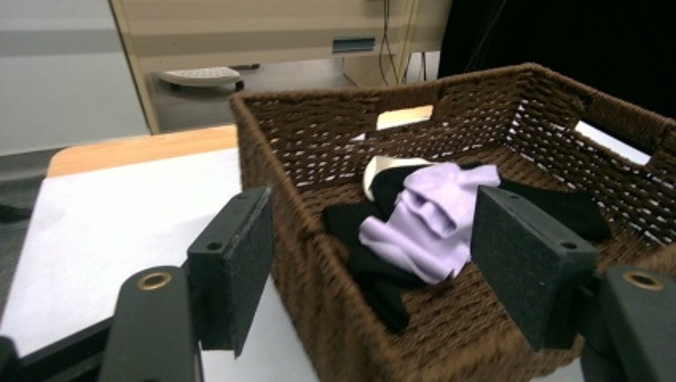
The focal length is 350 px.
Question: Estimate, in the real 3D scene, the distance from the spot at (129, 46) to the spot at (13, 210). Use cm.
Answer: Approximately 66 cm.

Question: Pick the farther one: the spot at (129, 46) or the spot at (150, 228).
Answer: The spot at (129, 46).

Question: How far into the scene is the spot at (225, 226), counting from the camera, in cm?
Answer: Approximately 8 cm.

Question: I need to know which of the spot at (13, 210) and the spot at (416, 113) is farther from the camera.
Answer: The spot at (13, 210).

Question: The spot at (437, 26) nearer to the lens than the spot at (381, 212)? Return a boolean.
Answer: False

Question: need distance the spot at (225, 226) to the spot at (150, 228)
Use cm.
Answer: Approximately 30 cm.

